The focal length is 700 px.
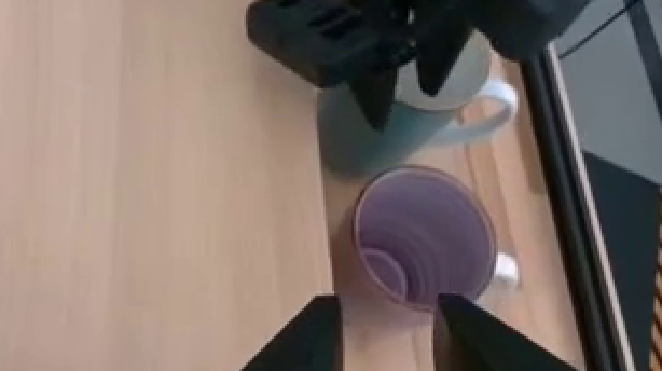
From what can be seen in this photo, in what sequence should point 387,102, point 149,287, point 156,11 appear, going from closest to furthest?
point 149,287
point 156,11
point 387,102

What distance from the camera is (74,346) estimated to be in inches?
10.65

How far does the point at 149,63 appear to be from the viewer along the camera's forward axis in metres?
0.332

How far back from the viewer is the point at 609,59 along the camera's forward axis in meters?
1.816

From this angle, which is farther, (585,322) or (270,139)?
(585,322)

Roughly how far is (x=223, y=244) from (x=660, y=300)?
4.773ft

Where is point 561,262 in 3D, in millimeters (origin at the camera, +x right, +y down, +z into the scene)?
(174, 58, 531)

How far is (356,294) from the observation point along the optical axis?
1.306ft

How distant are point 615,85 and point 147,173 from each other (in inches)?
66.82

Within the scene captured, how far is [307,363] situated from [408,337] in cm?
40.1

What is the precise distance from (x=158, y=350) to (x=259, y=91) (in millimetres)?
133

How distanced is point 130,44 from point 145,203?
0.082 meters

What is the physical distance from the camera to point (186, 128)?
324mm

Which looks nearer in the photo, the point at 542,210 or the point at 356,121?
the point at 356,121

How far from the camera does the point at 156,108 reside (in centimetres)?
32.3

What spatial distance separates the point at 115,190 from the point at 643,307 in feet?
4.727

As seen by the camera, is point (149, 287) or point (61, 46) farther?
point (61, 46)

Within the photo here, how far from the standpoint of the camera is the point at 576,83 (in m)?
1.747

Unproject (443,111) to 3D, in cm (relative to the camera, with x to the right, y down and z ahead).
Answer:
(6.6, -4.3, 41.4)

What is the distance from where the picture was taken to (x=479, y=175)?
1.782 feet

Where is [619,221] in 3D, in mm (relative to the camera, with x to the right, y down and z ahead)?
(649, 80, 1579)

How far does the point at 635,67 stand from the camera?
1.834 m

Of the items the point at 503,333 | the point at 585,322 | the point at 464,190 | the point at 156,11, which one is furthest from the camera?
the point at 585,322
